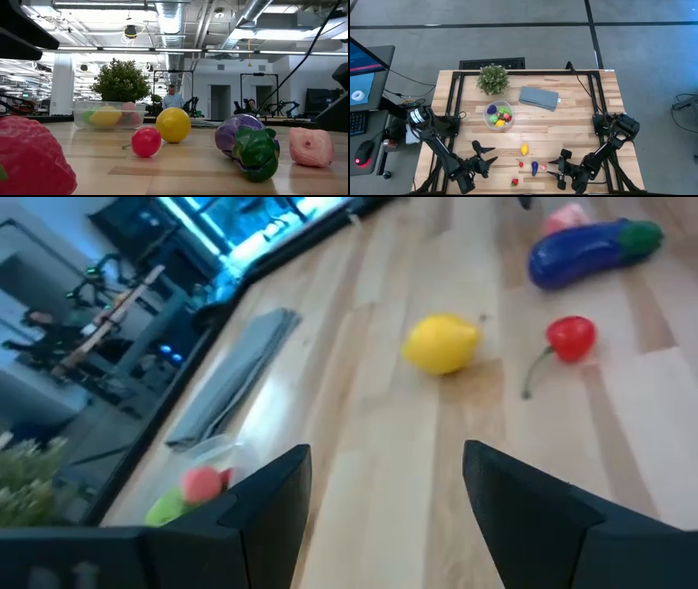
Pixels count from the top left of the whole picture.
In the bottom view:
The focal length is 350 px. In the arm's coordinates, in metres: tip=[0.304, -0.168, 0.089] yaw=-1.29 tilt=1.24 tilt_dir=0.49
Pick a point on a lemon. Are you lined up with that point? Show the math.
Lemon: pixel (441, 344)
Going straight down, the gripper lands at: (492, 576)
Offset right in the image ≈ 0.017 m, after correcting for the viewing angle (in raw pixels, the point is left of the landing spot)
Offset up in the image ≈ 0.141 m
Image right, in the arm's axes = (cos(yaw), sin(yaw)) = (cos(-1.29), sin(-1.29)) = (0.277, -0.961)
Image up, in the arm's axes = (-sin(yaw), cos(yaw)) = (0.961, 0.277)
Move = offset right × image right + offset up × image up = 0.017 × (0.277, -0.961) + 0.141 × (0.961, 0.277) = (0.140, 0.023) m
Goal = tip + move = (0.304, -0.168) + (0.140, 0.023) = (0.444, -0.145) m
Length of the move = √(0.140² + 0.023²) = 0.142 m
Lined up (within 0.02 m)? 0.142 ≥ 0.02, so no
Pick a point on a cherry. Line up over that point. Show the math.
Cherry: pixel (568, 335)
Going straight down, the gripper lands at: (492, 576)
Offset right in the image ≈ 0.087 m
Offset up in the image ≈ 0.109 m
Image right, in the arm's axes = (cos(yaw), sin(yaw)) = (cos(-1.29), sin(-1.29)) = (0.277, -0.961)
Image up, in the arm's axes = (-sin(yaw), cos(yaw)) = (0.961, 0.277)
Move = offset right × image right + offset up × image up = 0.087 × (0.277, -0.961) + 0.109 × (0.961, 0.277) = (0.129, -0.053) m
Goal = tip + move = (0.304, -0.168) + (0.129, -0.053) = (0.433, -0.221) m
Length of the move = √(0.129² + (-0.053)²) = 0.139 m
Lined up to begin with (within 0.02 m)? 0.139 ≥ 0.02, so no
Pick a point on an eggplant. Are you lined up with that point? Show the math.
Eggplant: pixel (594, 254)
Going straight down, the gripper lands at: (492, 576)
Offset right in the image ≈ 0.128 m
Offset up in the image ≈ 0.167 m
Image right, in the arm's axes = (cos(yaw), sin(yaw)) = (cos(-1.29), sin(-1.29)) = (0.277, -0.961)
Image up, in the arm's axes = (-sin(yaw), cos(yaw)) = (0.961, 0.277)
Move = offset right × image right + offset up × image up = 0.128 × (0.277, -0.961) + 0.167 × (0.961, 0.277) = (0.196, -0.077) m
Goal = tip + move = (0.304, -0.168) + (0.196, -0.077) = (0.500, -0.245) m
Length of the move = √(0.196² + (-0.077)²) = 0.211 m
Lined up (within 0.02 m)? 0.211 ≥ 0.02, so no
